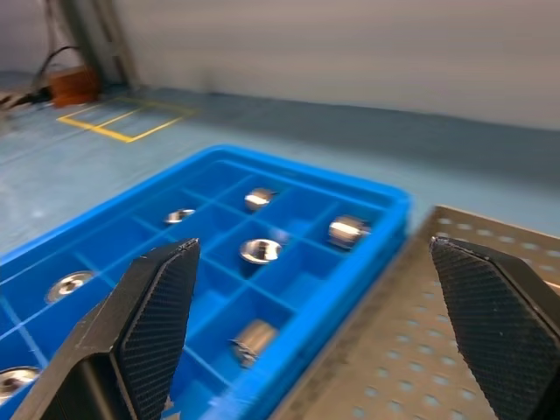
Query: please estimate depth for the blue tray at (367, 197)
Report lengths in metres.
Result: 0.280 m
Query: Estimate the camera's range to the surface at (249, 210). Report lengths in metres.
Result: 0.350 m
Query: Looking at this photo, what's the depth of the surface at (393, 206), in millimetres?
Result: 259 mm
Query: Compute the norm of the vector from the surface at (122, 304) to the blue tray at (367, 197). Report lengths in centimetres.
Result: 24.0 cm
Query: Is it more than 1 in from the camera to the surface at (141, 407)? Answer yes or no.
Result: Yes
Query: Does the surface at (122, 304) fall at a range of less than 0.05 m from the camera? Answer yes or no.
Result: No
